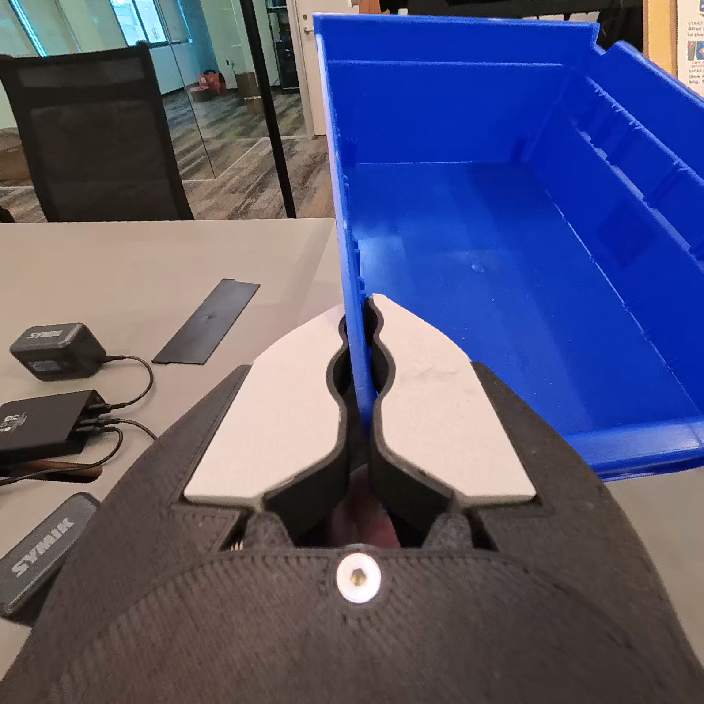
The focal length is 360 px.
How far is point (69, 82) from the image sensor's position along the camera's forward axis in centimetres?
86.2

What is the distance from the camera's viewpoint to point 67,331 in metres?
0.45

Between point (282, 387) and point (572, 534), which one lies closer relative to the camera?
point (572, 534)

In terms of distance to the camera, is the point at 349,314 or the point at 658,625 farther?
the point at 349,314

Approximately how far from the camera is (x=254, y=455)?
2.83 inches

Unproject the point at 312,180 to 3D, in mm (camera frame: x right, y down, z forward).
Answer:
(-321, -1418, 2834)

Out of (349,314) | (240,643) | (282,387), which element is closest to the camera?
(240,643)

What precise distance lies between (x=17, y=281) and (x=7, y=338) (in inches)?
7.59

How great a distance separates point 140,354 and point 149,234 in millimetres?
397

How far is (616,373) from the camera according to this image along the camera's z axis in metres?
0.21

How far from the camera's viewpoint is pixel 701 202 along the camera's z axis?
0.607 feet

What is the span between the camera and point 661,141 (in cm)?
20.3

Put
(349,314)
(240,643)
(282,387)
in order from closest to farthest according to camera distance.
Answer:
(240,643)
(282,387)
(349,314)

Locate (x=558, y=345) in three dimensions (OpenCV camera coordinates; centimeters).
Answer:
(13.0, -0.6, 22.0)

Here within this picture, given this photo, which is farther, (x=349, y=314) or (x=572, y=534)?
(x=349, y=314)

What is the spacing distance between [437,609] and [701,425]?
5.54 inches

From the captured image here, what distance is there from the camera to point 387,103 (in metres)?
0.27

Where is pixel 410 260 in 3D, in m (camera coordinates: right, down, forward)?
(0.043, -0.069, 0.255)

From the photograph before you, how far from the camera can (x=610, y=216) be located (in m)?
0.24

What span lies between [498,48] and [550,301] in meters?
0.19

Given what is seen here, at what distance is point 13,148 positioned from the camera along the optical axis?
3.31 meters

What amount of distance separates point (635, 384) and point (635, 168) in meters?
0.14
